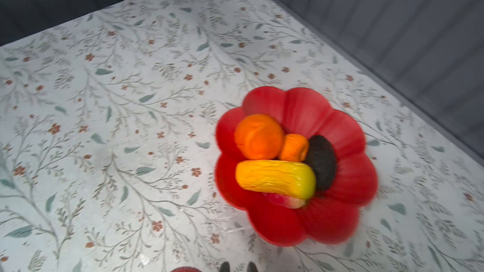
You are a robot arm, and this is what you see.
With col = 1 - int(2 * x / width), which index would the red flower-shaped fruit bowl seen at x=326, y=221 get, column 1 or column 0? column 0
Moving the red flower-shaped fruit bowl seen at x=326, y=221 the greatest distance sideways to touch a side border, which border, right or left, would it touch? left
